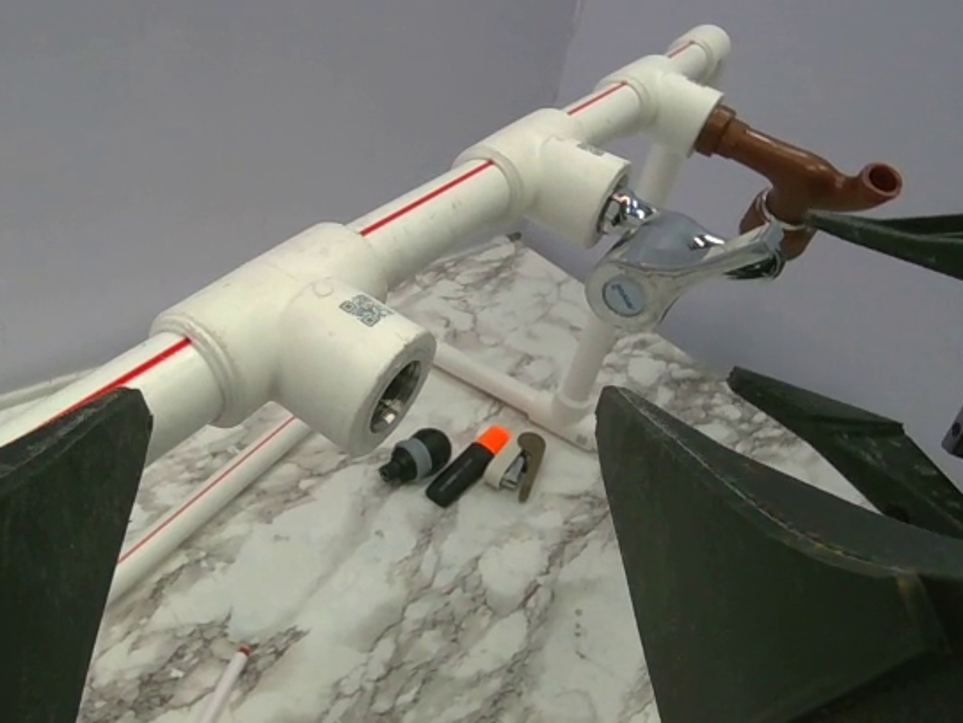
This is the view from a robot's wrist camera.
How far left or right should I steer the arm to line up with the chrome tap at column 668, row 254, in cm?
9.7 cm right
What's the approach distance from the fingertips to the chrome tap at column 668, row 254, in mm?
99 mm
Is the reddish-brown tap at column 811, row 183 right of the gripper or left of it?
right
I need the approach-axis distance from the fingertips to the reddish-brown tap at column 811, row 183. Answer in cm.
21.4 cm
